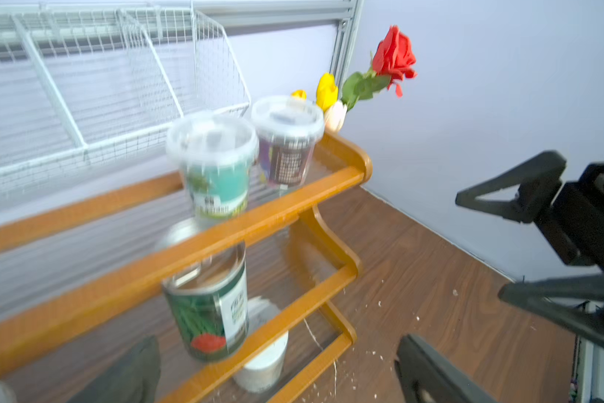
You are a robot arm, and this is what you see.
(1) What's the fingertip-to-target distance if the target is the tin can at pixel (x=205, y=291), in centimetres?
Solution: 10.3 centimetres
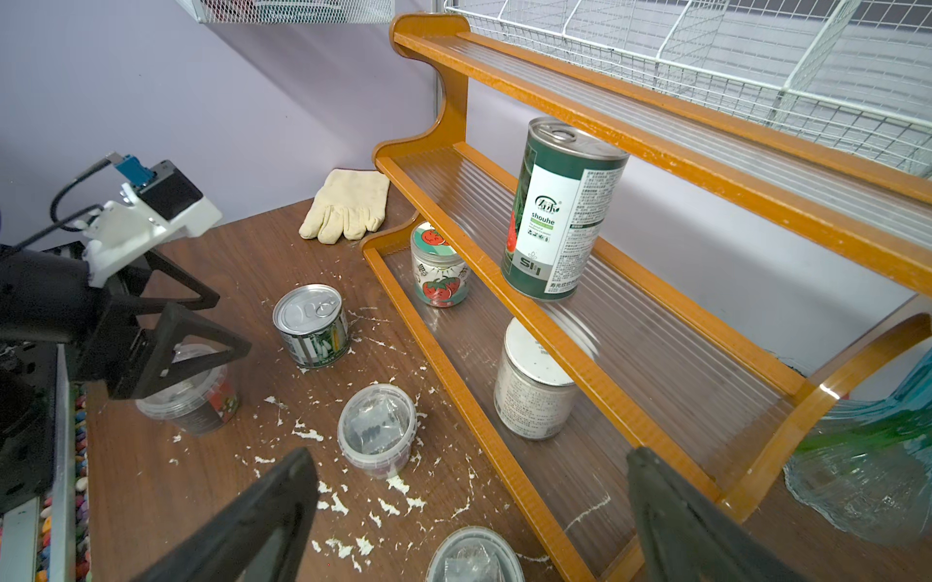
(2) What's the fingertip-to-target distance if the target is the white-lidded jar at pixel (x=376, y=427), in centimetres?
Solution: 23.1 centimetres
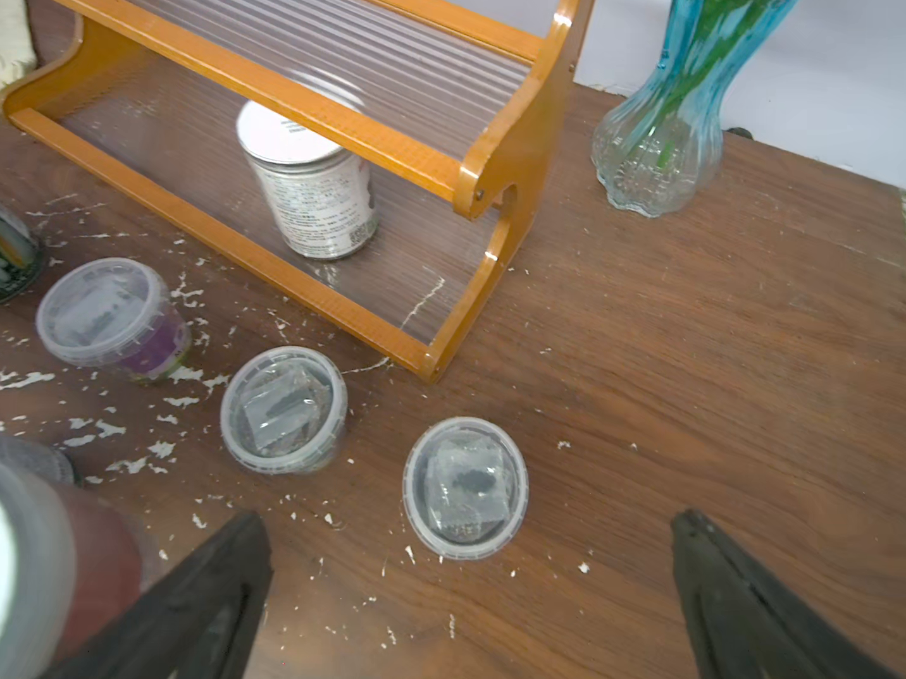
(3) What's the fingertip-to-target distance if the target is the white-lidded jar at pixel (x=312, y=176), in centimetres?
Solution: 25.1 centimetres
